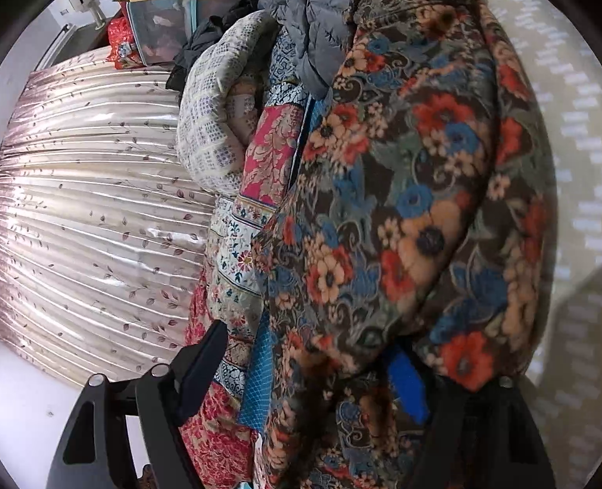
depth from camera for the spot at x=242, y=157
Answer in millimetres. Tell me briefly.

The camera is 610mm from the spot at x=242, y=157.

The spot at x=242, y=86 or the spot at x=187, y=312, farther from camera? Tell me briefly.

That would be the spot at x=187, y=312.

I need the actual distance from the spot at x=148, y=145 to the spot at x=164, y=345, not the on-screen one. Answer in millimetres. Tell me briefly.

Roughly 1064mm.

